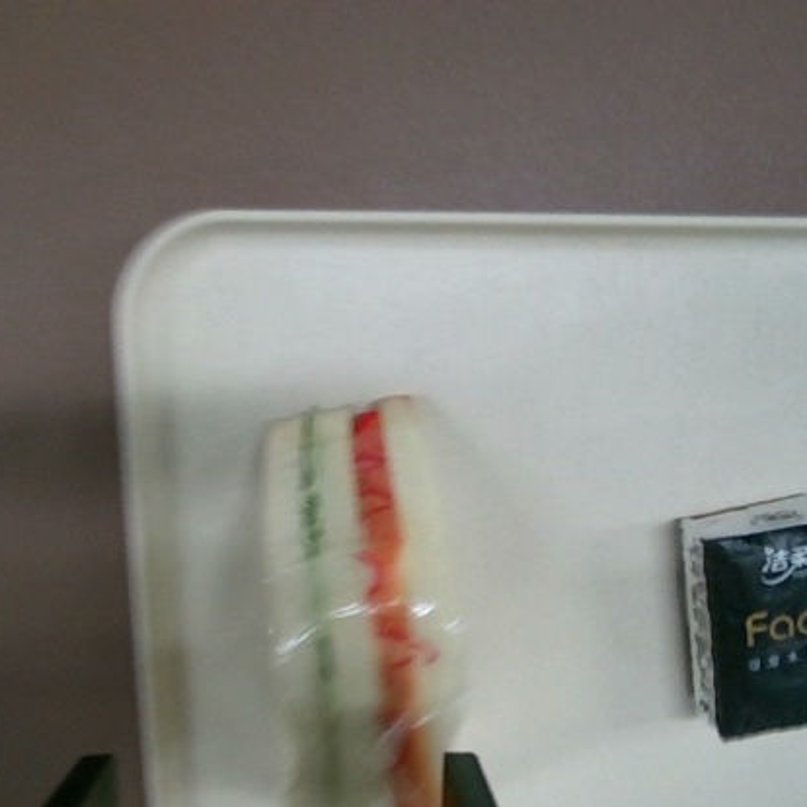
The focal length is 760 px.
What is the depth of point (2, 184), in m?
0.235
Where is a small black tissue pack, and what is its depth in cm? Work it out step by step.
Pixel: (780, 614)
Endpoints: (769, 501), (790, 730)
Size in the image = √((790 − 769)² + (730 − 501)²) = 230 px
Physical size ≈ 7.4 cm
Depth = focal length × physical size / size in the image = 760 × 7.4 / 230 = 24.5 cm
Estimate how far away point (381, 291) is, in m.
0.245
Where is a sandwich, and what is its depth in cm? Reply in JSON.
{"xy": [361, 652], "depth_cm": 19.9}
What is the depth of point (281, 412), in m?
0.250
